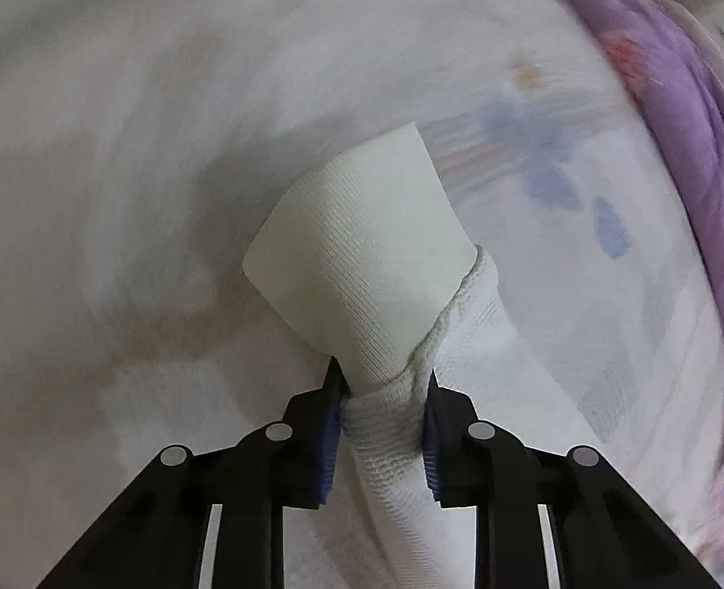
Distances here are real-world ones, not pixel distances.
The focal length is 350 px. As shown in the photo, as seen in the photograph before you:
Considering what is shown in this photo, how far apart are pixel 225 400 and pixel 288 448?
0.081m

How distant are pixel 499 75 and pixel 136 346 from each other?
0.320m

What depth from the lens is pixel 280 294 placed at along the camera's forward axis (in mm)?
126

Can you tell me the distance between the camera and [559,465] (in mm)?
72

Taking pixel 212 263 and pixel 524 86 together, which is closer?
pixel 212 263

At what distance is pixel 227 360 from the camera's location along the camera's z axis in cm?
15.0

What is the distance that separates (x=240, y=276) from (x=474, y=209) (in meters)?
0.144

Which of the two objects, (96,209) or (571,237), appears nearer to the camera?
(96,209)

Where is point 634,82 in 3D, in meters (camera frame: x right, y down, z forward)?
(0.430, -0.331, 0.344)

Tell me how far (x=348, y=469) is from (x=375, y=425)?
0.214 feet

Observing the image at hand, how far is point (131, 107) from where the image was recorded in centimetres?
14.5

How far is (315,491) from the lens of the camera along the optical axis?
71 mm

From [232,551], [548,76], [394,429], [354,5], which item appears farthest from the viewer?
[548,76]

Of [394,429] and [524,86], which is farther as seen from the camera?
[524,86]

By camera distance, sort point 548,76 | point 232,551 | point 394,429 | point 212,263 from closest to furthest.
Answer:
point 232,551, point 394,429, point 212,263, point 548,76

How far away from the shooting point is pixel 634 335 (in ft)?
0.816

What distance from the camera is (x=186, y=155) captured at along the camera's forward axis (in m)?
0.154

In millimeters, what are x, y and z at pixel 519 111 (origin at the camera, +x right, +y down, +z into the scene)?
(129, -149, 235)

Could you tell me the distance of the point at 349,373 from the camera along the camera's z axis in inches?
4.57

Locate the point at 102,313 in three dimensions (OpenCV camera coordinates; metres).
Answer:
(-0.125, 0.011, 0.134)

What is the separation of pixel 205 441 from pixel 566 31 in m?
0.558

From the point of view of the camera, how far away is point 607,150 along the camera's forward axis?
274 millimetres

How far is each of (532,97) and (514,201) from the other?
12.2cm
